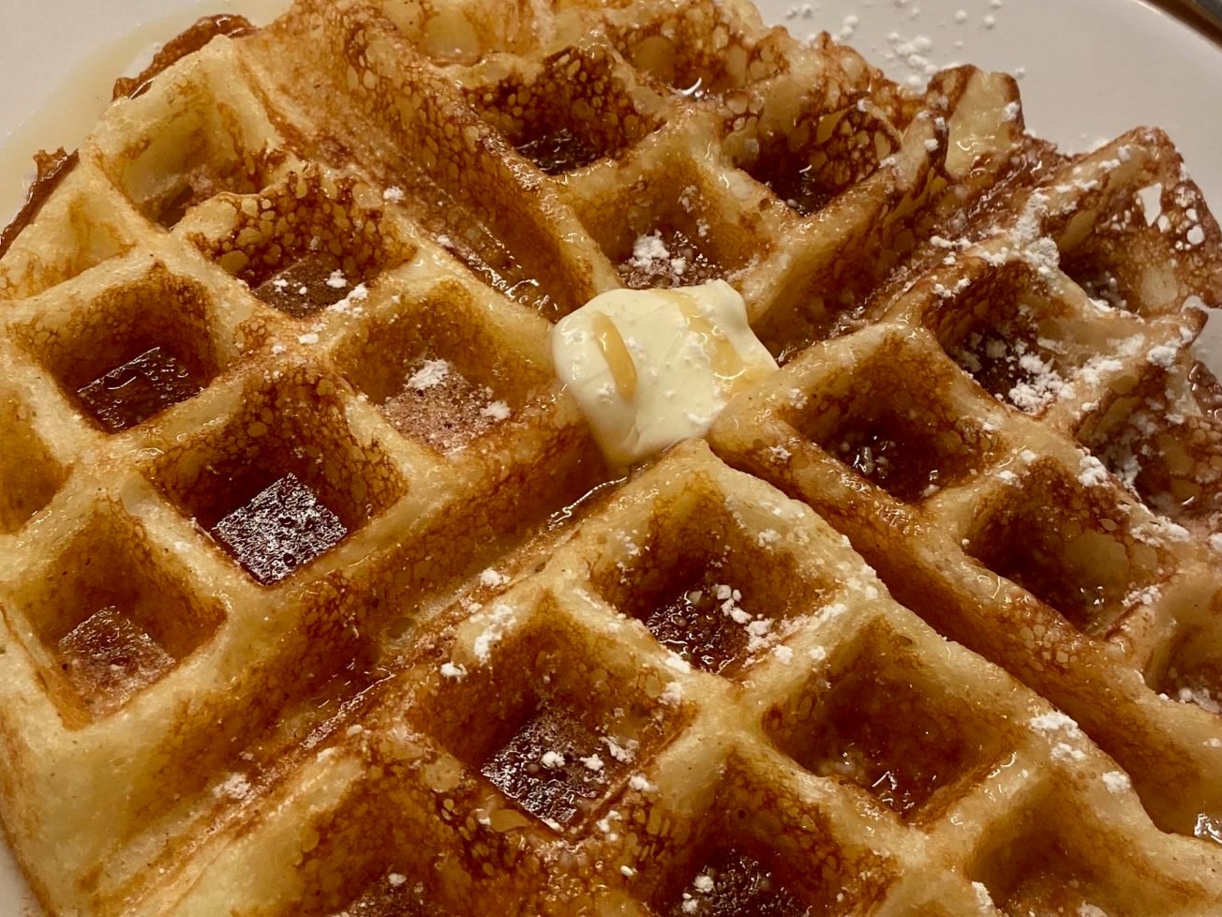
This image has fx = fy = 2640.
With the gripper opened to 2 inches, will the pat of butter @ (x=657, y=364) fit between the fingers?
yes
